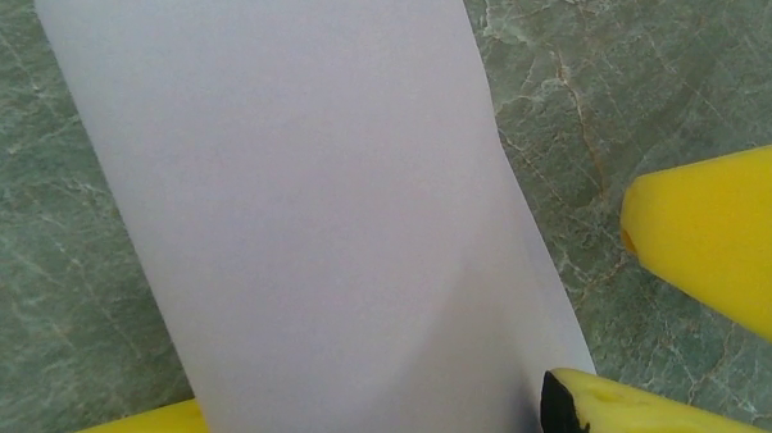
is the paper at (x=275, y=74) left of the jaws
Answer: yes
